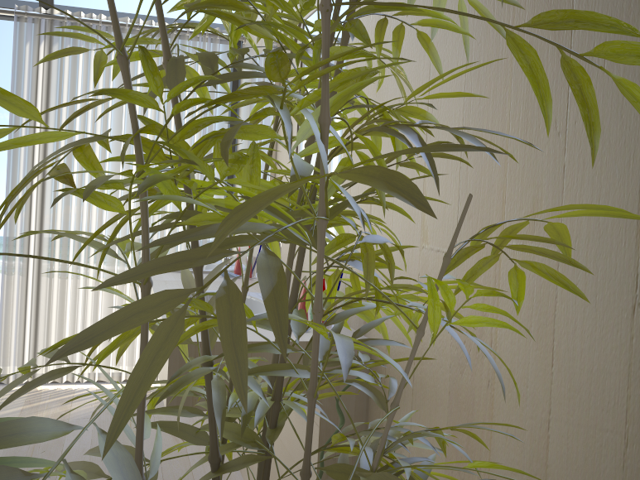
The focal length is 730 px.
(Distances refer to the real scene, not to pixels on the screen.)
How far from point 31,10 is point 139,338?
1.94 m

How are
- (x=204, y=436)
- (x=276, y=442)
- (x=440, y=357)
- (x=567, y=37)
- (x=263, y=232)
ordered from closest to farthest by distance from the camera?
(x=263, y=232)
(x=204, y=436)
(x=567, y=37)
(x=440, y=357)
(x=276, y=442)

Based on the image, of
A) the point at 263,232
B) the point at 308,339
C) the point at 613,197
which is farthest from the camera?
the point at 308,339

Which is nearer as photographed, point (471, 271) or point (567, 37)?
point (471, 271)

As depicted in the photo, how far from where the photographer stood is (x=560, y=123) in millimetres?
1153

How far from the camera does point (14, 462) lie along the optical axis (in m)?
0.72

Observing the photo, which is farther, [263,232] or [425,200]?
[263,232]

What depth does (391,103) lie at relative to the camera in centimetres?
189

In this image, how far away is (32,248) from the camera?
4.11m

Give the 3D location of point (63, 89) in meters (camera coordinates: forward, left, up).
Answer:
(4.03, 1.42, 0.83)

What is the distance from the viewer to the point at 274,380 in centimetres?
83

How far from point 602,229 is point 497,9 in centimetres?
53

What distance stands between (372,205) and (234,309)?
5.14ft

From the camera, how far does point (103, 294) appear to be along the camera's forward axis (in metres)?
4.23

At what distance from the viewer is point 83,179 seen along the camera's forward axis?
13.4 feet

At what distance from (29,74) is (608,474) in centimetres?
382

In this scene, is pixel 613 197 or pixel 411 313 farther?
pixel 613 197

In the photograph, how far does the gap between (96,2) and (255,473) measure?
1289cm

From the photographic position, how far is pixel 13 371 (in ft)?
13.5

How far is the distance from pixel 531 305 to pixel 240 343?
0.88m

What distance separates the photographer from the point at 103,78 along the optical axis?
13.6 feet

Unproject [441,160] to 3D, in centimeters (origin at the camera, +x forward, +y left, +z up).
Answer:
(158, -26, 17)

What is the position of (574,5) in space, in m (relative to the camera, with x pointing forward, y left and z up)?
(1.12, -0.40, 0.37)
